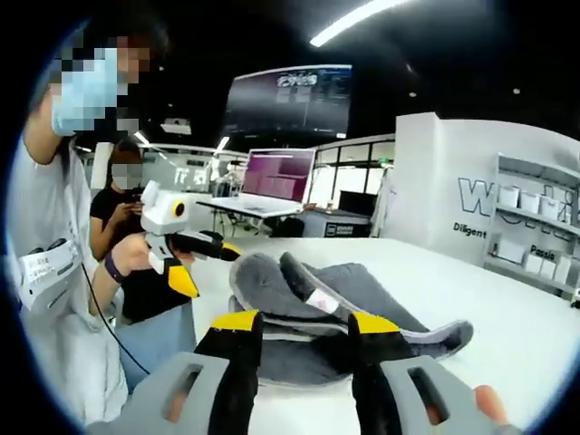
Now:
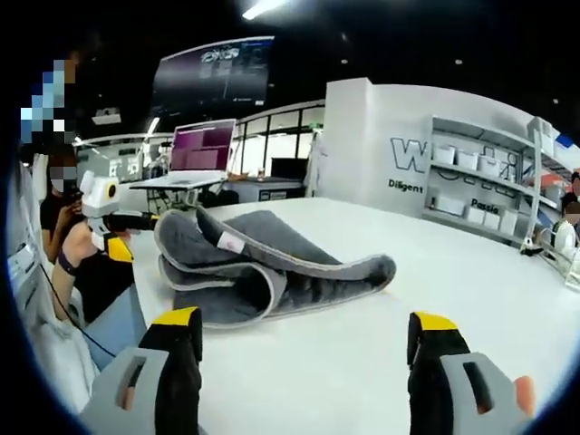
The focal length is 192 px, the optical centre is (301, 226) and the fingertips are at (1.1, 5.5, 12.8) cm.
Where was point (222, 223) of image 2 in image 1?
[314, 278]
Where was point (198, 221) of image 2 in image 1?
[283, 269]
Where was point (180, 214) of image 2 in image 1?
[263, 257]
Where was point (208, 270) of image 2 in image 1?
[289, 324]
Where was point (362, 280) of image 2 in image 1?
[438, 343]
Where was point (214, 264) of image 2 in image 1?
[297, 319]
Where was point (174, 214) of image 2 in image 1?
[256, 256]
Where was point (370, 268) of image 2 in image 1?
[449, 334]
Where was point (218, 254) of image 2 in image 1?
[305, 309]
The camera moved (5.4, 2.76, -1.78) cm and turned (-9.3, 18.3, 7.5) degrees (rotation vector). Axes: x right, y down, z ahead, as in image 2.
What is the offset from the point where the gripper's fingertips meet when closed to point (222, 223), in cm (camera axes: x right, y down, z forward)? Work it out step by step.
Same point in image 1: (314, 278)
Lens distortion: too large to triangulate
Depth: about 22.2 cm
Right of the camera: about -9.6 cm
Down from the camera: about -0.4 cm
Offset = (right, down, depth) - fingertips = (-9.6, -0.4, 22.2) - (1.1, 5.5, 12.8) = (-10.7, -5.9, 9.4) cm
Would the fingertips close on that exact spot? no
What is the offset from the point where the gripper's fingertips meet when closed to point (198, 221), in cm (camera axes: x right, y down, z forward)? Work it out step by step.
Same point in image 1: (283, 269)
Lens distortion: too large to triangulate
Depth: about 23.0 cm
Right of the camera: about -13.6 cm
Down from the camera: about -0.7 cm
Offset = (right, down, depth) - fingertips = (-13.6, -0.7, 23.0) - (1.1, 5.5, 12.8) = (-14.7, -6.2, 10.2) cm
Would the fingertips close on that exact spot? no
